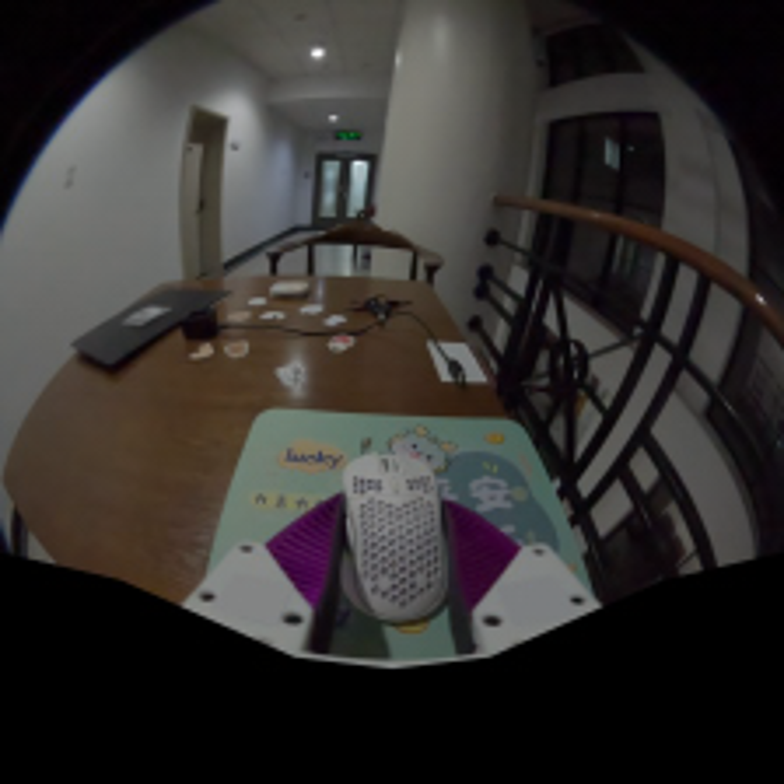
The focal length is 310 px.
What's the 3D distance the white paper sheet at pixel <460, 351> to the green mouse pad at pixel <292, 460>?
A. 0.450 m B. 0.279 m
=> B. 0.279 m
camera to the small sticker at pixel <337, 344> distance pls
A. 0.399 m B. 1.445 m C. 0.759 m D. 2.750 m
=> A. 0.399 m
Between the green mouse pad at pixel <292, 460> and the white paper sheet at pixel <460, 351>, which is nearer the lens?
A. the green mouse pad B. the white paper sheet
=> A. the green mouse pad
